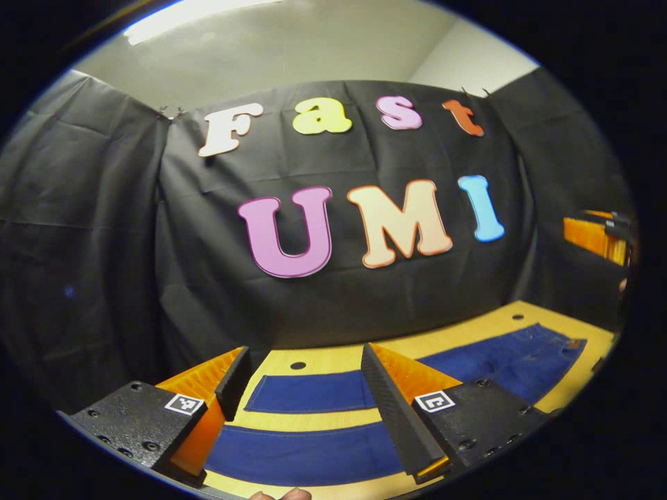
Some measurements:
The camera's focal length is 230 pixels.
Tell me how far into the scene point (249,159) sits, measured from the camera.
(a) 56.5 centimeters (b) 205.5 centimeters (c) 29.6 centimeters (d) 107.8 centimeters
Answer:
a
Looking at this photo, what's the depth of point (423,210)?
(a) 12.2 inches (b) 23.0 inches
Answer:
b
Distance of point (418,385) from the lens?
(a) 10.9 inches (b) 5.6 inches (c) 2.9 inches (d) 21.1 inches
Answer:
c
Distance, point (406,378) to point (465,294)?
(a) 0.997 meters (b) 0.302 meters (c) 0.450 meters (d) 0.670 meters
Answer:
d
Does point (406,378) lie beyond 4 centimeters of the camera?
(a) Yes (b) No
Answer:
a
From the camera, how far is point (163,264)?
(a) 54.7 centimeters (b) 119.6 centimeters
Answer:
a
